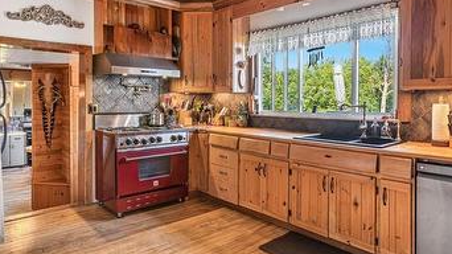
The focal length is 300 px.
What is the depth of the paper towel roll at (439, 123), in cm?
245.1
